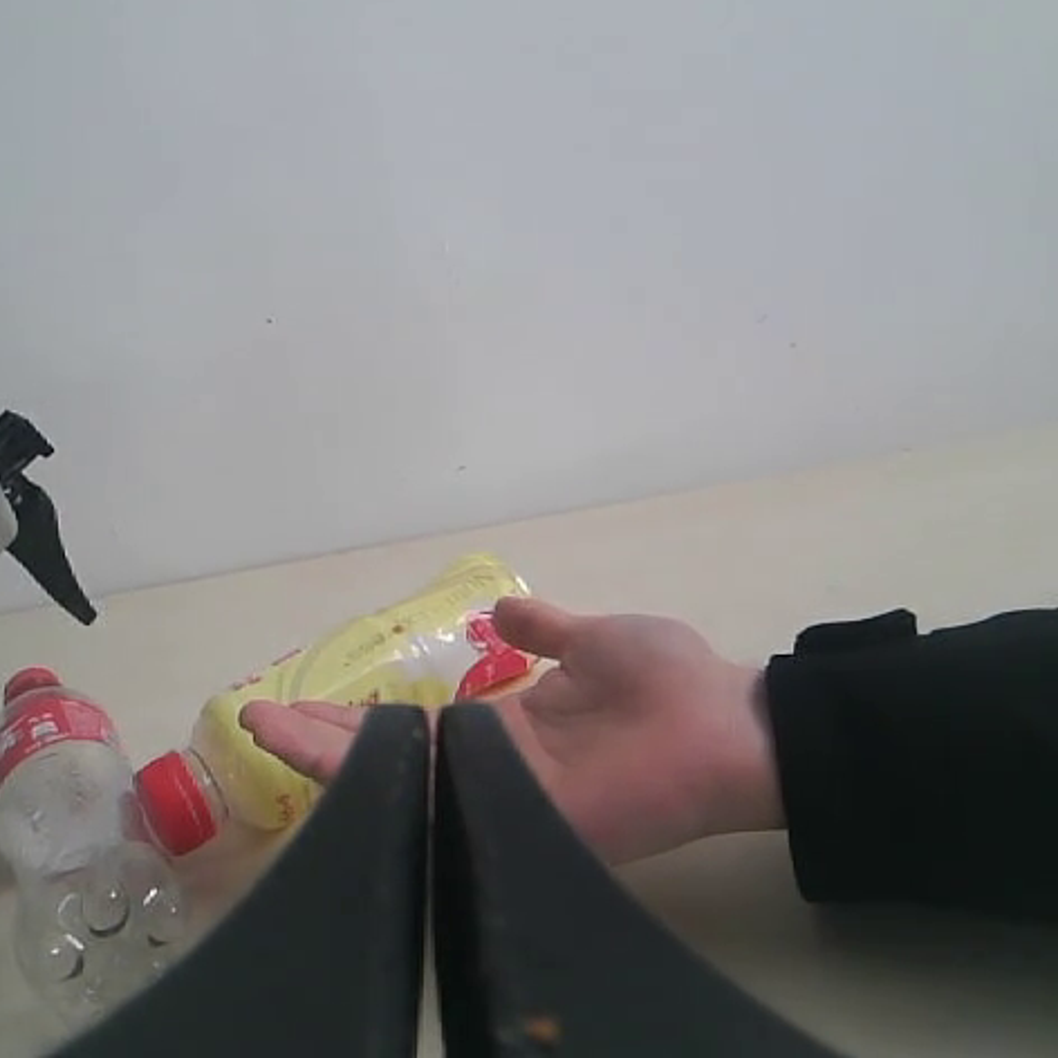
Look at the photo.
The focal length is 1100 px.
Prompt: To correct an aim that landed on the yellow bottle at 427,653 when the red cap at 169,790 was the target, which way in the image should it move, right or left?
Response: left

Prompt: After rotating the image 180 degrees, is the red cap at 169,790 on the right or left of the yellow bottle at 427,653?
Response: right

